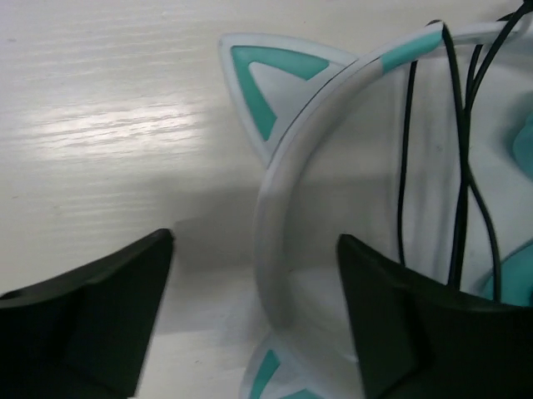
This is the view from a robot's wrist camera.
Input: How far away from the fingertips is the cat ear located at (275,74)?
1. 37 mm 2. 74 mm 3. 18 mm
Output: 2
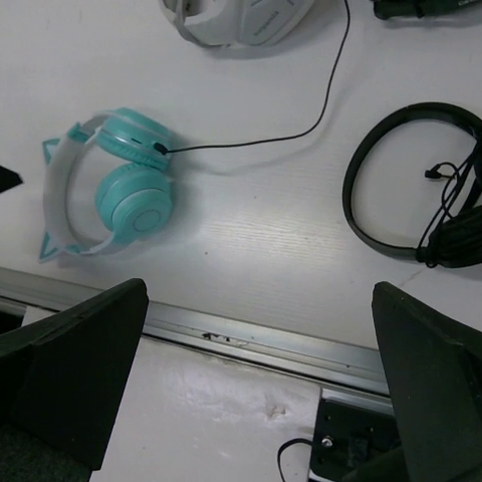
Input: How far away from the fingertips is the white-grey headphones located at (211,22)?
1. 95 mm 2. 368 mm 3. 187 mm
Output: 2
